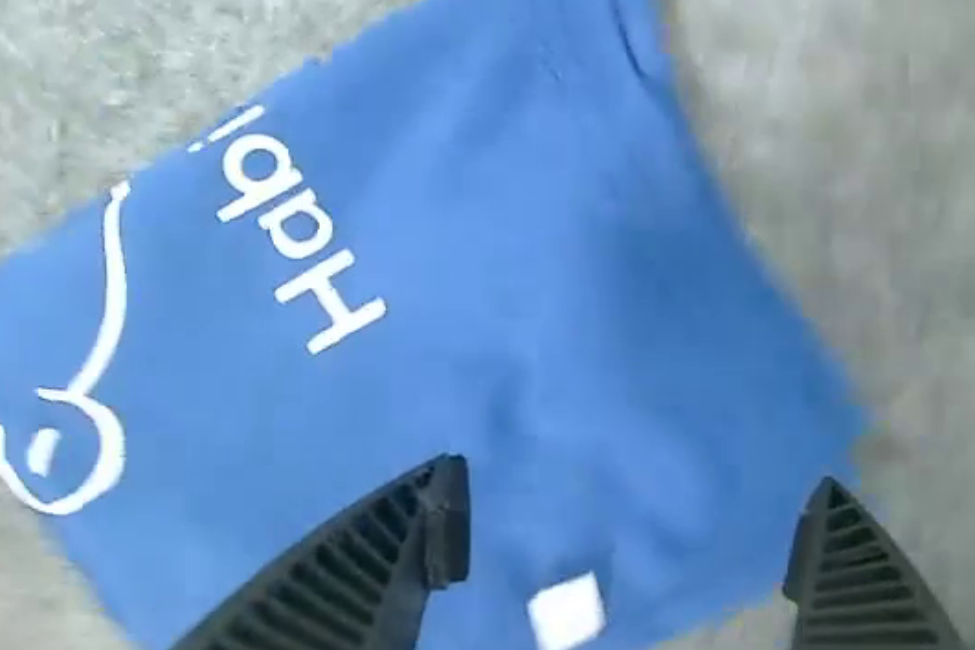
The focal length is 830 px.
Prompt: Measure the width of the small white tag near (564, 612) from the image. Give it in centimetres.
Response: About 1.9 centimetres.

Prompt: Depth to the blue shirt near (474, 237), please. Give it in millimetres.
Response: Roughly 202 millimetres.

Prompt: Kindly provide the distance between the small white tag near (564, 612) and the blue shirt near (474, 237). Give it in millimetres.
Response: I get 100 millimetres.

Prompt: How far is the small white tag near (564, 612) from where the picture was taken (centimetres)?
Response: 21.6 centimetres from the camera.

